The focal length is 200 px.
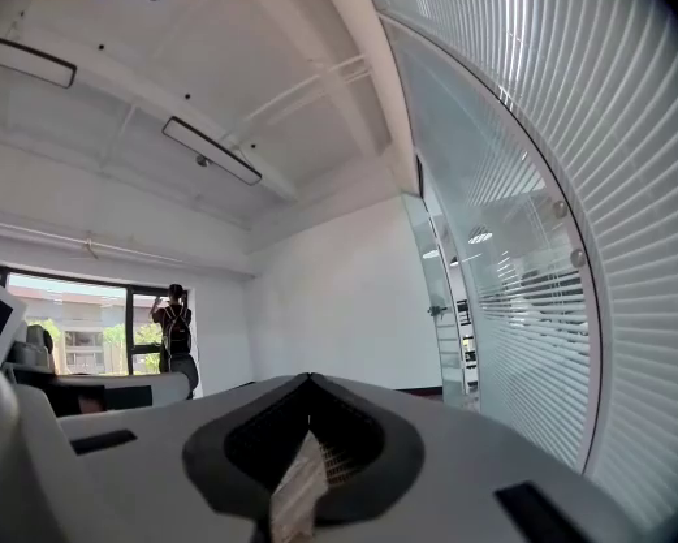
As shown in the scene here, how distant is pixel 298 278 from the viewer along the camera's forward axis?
2910 mm

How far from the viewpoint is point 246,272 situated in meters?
3.053

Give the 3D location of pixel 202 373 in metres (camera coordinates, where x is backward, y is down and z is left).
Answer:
(-2.241, 1.486, 1.949)

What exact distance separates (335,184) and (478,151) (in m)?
2.620

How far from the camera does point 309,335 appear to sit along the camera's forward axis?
107.37 inches

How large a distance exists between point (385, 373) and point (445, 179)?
7.064ft

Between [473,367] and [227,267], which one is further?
[227,267]

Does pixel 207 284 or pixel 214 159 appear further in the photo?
pixel 207 284

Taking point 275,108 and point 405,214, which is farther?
point 405,214

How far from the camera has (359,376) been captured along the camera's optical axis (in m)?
2.379

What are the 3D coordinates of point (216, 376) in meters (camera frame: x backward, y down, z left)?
(-2.420, 1.621, 1.830)

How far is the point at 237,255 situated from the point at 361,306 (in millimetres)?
2339

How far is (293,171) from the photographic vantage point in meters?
2.829

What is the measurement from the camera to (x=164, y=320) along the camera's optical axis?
157.4 centimetres

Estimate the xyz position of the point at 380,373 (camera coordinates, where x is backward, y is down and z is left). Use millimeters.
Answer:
(-2288, 1255, -541)

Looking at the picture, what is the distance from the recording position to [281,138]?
86.98 inches

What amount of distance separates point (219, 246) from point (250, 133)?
74.43 inches

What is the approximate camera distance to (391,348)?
2.287 meters

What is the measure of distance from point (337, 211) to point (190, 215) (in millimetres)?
2309

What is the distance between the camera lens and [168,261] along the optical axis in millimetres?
2037

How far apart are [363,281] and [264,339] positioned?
190.7 centimetres
